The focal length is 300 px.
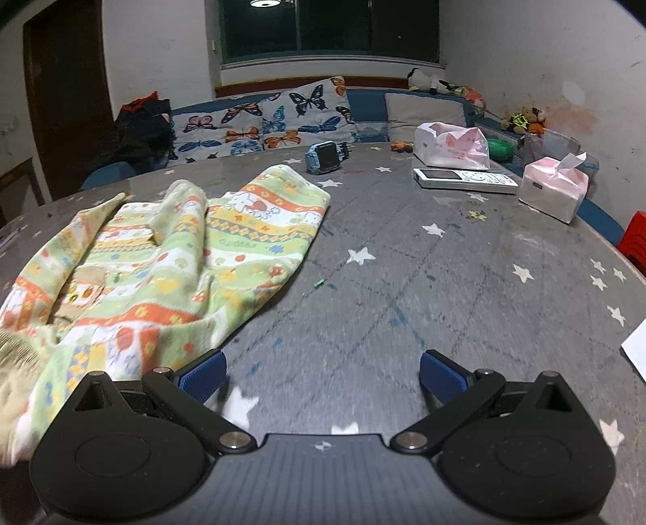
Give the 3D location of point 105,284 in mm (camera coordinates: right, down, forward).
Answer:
(-203, 4, 226)

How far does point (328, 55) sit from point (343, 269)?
266.4 cm

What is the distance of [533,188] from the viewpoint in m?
0.314

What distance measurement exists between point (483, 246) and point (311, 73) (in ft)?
8.199

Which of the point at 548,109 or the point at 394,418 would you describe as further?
the point at 548,109

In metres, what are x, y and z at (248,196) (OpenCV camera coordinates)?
(-0.073, -0.081, 0.277)

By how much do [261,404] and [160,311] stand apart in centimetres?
7.6

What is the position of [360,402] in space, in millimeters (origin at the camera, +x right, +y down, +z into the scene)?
(19, 63, 144)

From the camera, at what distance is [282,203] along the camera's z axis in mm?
291

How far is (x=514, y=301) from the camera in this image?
19.3 cm

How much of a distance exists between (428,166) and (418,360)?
1.217ft

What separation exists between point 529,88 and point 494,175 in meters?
1.897

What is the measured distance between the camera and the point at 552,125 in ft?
4.230

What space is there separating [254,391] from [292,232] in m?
0.148

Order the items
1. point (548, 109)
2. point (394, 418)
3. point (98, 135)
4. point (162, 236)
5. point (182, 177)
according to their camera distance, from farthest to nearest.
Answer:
point (98, 135), point (548, 109), point (182, 177), point (162, 236), point (394, 418)

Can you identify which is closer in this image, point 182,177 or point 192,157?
point 182,177

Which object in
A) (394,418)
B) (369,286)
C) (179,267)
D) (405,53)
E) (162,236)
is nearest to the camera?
(394,418)

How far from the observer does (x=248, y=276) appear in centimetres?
21.9

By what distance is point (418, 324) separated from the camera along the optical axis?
183 millimetres

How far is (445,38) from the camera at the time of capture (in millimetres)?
2020

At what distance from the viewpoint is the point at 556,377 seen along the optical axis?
0.069 m

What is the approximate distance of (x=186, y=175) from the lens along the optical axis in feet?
1.480

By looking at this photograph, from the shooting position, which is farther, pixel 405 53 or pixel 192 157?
pixel 405 53
